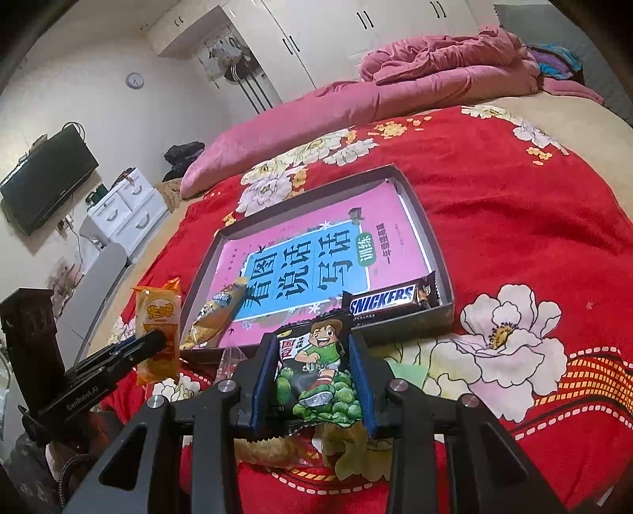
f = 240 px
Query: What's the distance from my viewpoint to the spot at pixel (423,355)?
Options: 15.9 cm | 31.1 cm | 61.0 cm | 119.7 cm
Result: 15.9 cm
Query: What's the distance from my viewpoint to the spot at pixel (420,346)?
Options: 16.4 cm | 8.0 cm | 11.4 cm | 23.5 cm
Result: 16.4 cm
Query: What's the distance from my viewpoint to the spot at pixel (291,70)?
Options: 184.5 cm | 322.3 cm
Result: 184.5 cm
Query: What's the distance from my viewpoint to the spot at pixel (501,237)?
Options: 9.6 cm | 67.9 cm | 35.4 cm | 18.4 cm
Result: 18.4 cm
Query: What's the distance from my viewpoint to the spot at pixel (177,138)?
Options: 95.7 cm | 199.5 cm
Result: 199.5 cm
